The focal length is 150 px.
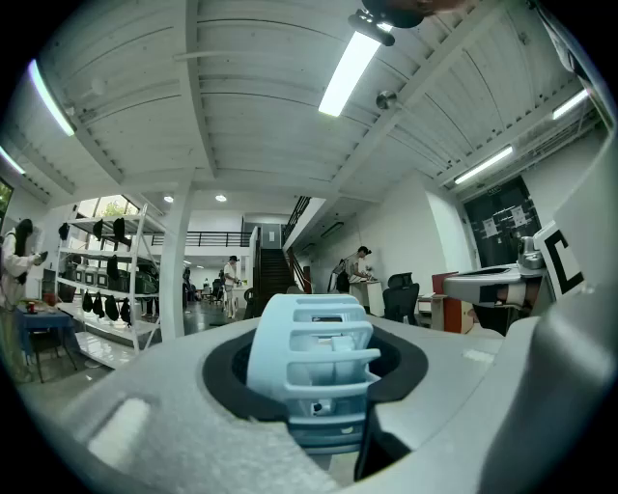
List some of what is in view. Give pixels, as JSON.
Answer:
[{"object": "small light-blue fan", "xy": [314, 358]}]

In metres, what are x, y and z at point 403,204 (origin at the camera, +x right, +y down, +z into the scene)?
(1.782, -0.755, 2.529)

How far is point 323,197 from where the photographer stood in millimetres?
2633

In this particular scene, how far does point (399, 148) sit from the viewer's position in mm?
1760

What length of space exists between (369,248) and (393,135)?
2.49 meters

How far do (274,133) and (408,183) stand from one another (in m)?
2.46

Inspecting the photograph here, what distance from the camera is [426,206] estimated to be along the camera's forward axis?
2.08m

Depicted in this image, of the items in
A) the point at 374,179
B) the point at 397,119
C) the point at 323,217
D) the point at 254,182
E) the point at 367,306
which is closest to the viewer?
the point at 397,119

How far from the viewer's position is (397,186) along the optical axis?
2615mm

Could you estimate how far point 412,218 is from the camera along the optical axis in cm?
235.0

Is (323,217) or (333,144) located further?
(323,217)

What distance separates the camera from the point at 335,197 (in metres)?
2.67

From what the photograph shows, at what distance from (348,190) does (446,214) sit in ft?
6.59

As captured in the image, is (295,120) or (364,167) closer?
(295,120)

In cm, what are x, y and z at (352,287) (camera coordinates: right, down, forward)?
(97.1, 105.8, 329.7)

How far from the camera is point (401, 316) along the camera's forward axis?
57.90 inches

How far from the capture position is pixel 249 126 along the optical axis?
53.99 inches

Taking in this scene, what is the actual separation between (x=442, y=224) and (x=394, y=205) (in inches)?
40.25
